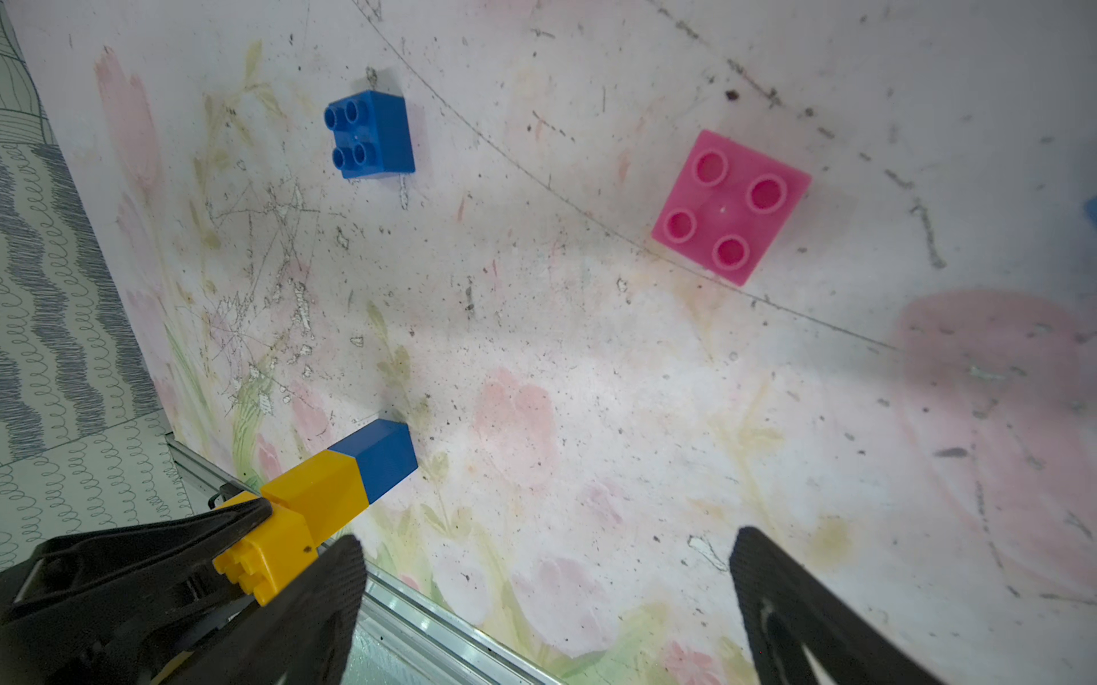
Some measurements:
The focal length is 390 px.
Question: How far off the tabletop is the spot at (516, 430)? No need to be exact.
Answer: roughly 0 inches

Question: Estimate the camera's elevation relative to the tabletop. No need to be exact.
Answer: roughly 6 inches

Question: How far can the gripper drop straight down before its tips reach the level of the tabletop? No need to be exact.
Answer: roughly 3 inches

